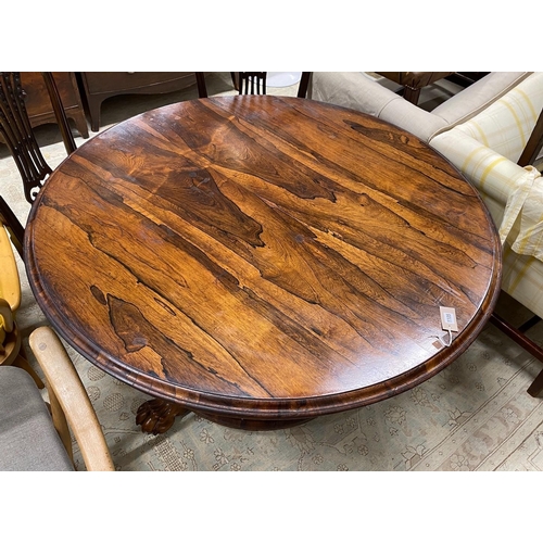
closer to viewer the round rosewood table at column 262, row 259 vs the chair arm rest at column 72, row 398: The chair arm rest
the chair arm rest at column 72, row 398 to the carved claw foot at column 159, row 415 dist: 2.2 ft
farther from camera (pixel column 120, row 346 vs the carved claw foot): The carved claw foot
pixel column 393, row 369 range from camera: 5.2 ft
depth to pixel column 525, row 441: 7.2 ft
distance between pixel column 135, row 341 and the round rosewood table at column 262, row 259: 1.3 ft
